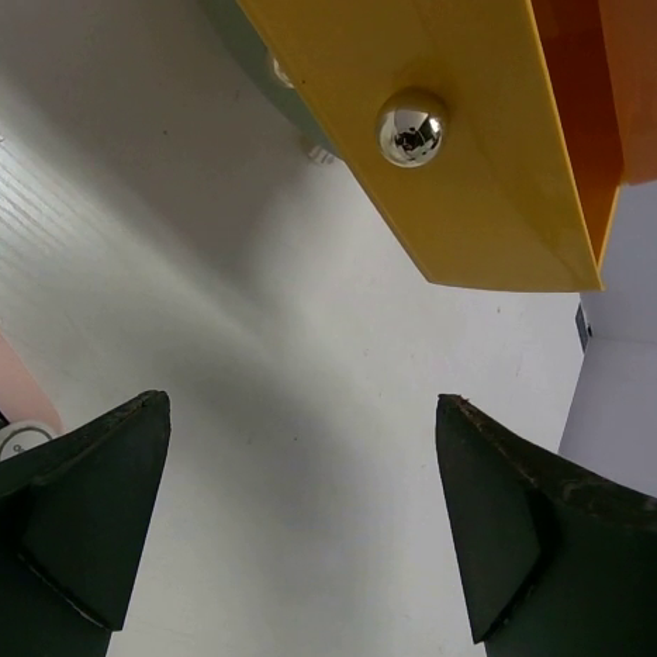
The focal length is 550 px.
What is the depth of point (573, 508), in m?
0.072
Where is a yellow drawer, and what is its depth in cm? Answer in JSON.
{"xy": [507, 211], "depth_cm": 19.8}
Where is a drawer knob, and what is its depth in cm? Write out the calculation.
Location: (412, 116)
Edge pixels: (411, 92), (411, 166)
Span in pixels = 166 - 92 = 74 px
True span ~ 2.1 cm
Distance from the camera = focal length * true span / span in pixels = 550 * 2.1 / 74 = 15.6 cm
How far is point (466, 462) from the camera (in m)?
0.117
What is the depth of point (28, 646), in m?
0.080
